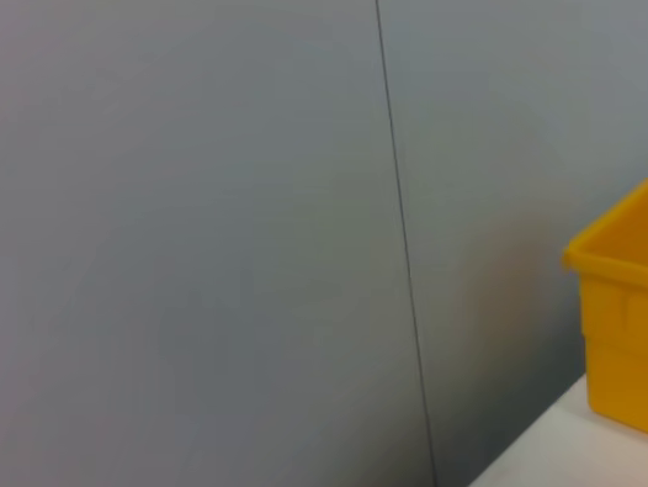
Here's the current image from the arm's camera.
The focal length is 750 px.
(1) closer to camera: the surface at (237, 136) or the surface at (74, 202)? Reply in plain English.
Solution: For the surface at (237, 136) versus the surface at (74, 202), closer to the camera is the surface at (74, 202).
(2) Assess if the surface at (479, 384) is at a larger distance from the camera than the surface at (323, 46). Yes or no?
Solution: Yes
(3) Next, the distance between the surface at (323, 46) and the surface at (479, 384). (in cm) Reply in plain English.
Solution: Straight-line distance, the surface at (323, 46) to the surface at (479, 384): 27.7 centimeters.
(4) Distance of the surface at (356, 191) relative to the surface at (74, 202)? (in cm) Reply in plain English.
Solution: A string stretched from the surface at (74, 202) to the surface at (356, 191) would measure 15.4 centimeters.
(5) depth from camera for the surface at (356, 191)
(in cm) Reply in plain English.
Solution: Seen from the camera, the surface at (356, 191) lies at a depth of 38.5 centimeters.
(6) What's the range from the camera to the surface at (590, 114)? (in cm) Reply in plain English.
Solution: Along the camera's viewing axis, the surface at (590, 114) is 56.8 centimeters out.
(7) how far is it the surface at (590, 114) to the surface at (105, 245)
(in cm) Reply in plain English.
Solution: As the crow flies, the surface at (590, 114) to the surface at (105, 245) is 41.0 centimeters.
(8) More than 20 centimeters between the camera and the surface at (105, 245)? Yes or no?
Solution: Yes
